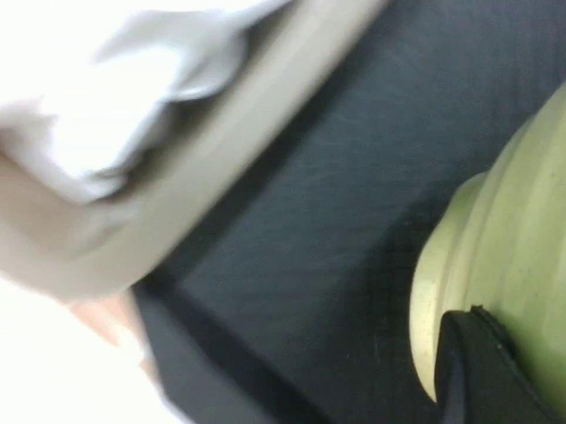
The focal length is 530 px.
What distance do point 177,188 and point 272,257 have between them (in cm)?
10.1

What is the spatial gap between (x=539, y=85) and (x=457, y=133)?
0.05m

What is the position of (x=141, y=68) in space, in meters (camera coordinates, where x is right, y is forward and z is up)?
(-0.045, 0.172, 0.046)

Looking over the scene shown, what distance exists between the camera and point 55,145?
0.18 meters

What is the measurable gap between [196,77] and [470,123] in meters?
0.15

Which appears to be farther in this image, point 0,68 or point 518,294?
point 0,68

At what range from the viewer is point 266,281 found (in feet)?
0.82

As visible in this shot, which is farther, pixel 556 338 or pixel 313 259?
pixel 313 259

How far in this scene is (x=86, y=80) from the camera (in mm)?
173

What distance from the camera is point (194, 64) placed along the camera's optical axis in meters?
0.17

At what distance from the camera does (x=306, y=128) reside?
9.77 inches

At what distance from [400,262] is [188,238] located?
102 mm

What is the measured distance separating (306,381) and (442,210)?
4.19 inches

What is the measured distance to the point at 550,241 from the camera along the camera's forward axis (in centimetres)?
9.5

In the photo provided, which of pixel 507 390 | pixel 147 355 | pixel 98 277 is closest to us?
pixel 507 390

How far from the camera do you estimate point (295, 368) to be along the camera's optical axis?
256 mm

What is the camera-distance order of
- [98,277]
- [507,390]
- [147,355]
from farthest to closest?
[147,355] → [98,277] → [507,390]

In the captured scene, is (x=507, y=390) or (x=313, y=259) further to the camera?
(x=313, y=259)

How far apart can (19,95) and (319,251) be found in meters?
0.14

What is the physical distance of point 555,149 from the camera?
0.338 feet

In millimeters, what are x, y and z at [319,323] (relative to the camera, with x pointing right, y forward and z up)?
(18, 256, -54)

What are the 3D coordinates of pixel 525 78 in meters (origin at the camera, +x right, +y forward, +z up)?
(0.118, 0.260, 0.066)

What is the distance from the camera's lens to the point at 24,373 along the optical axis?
0.24 metres
